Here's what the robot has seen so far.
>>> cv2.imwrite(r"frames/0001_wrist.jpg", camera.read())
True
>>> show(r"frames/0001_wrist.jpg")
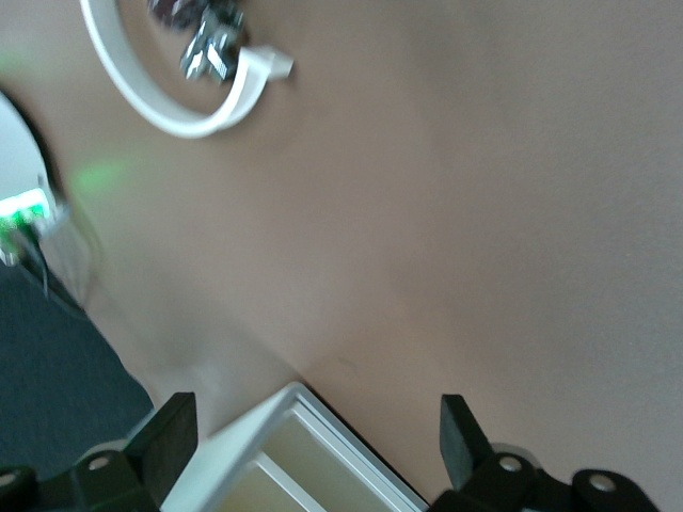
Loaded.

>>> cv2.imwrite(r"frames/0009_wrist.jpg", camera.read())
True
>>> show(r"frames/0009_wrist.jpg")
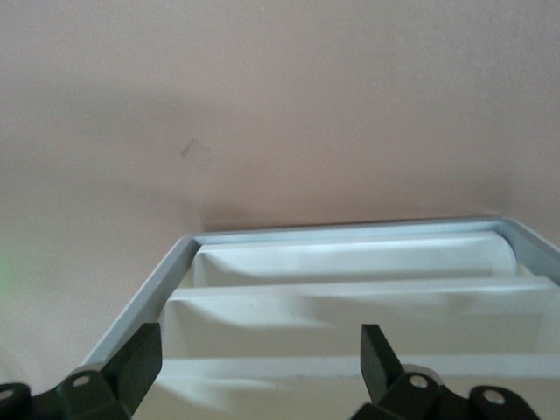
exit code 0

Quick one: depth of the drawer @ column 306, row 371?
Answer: 16.0 centimetres.
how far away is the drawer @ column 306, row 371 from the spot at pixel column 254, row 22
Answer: 23.2 centimetres.
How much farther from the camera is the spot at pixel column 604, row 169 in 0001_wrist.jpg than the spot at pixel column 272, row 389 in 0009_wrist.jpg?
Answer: 5.6 centimetres.
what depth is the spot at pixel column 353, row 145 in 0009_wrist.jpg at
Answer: 27.2 centimetres.
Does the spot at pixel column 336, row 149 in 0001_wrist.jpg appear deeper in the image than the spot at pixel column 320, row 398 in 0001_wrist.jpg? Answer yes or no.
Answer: No.
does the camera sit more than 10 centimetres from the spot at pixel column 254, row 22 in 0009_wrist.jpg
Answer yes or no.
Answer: Yes.
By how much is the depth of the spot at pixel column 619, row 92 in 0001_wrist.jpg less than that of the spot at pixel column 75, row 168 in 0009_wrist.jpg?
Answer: 10.6 centimetres.
